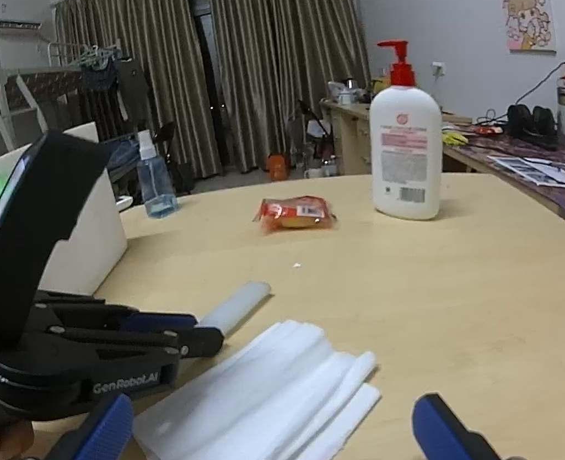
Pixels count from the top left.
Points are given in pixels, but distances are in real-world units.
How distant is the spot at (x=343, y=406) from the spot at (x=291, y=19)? approx. 3.69 m
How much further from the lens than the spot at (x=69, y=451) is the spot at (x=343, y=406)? approx. 0.09 m
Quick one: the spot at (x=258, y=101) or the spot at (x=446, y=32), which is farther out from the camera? the spot at (x=258, y=101)
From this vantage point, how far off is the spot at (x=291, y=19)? approx. 3.03 m
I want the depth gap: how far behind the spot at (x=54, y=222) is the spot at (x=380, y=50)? approx. 2.61 m
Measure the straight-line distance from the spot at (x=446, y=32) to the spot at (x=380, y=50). approx. 1.31 m
